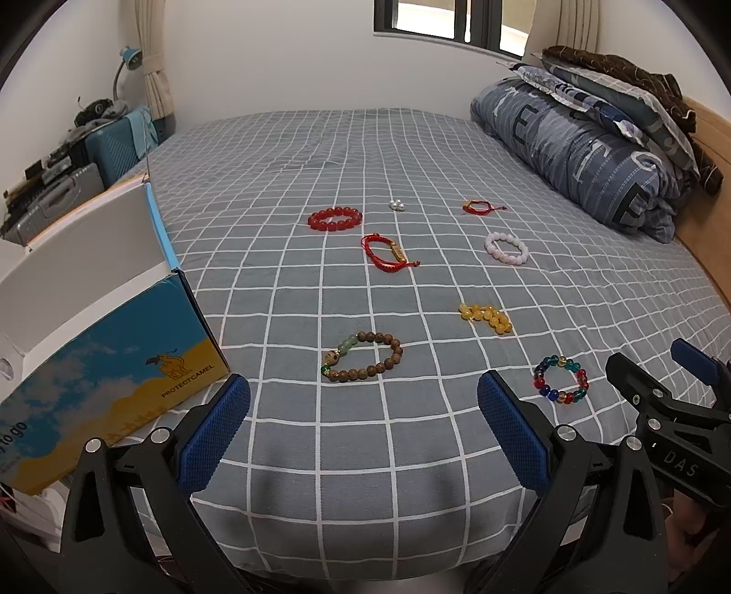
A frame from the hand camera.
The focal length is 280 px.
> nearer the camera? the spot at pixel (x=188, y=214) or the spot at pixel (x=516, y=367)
the spot at pixel (x=516, y=367)
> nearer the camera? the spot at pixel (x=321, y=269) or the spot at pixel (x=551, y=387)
the spot at pixel (x=551, y=387)
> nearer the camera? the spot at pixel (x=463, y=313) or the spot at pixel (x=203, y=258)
the spot at pixel (x=463, y=313)
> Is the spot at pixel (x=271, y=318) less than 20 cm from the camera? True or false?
false
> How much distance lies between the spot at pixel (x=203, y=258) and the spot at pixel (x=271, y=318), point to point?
15.7 cm
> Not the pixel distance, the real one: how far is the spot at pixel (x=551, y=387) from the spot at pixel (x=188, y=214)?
59.7 cm
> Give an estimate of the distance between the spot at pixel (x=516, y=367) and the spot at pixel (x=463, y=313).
7.7 cm
